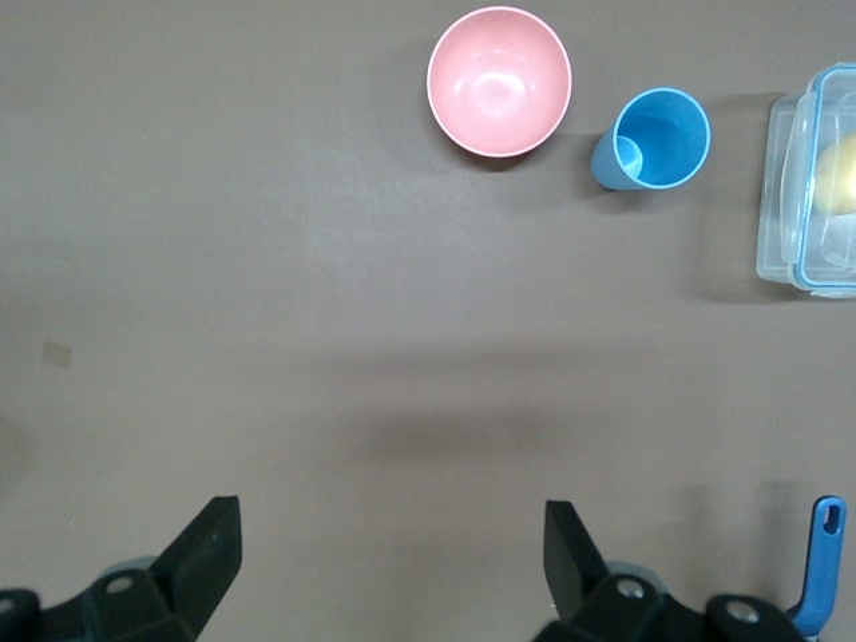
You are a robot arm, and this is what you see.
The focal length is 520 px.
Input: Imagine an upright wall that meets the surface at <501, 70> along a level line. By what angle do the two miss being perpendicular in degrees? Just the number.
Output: 18
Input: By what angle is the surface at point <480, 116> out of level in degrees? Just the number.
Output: 10
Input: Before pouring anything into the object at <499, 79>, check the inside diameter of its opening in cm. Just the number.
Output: 12.7
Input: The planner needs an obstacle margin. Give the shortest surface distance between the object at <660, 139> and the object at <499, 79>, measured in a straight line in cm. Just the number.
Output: 4.0
